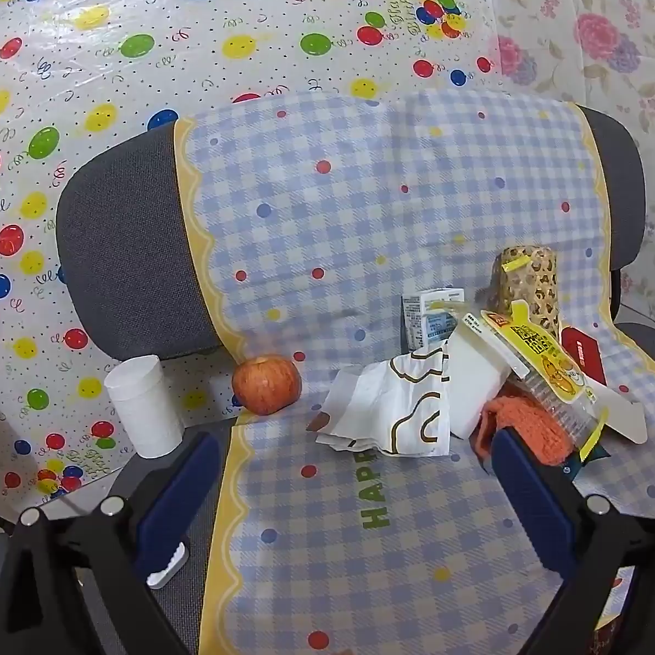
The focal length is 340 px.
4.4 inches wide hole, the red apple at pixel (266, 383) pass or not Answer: Yes.
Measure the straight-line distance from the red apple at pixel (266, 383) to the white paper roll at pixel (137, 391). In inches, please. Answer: 5.9 inches.
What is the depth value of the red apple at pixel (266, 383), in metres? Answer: 0.376 metres.
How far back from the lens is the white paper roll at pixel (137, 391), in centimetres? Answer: 30.8 centimetres.
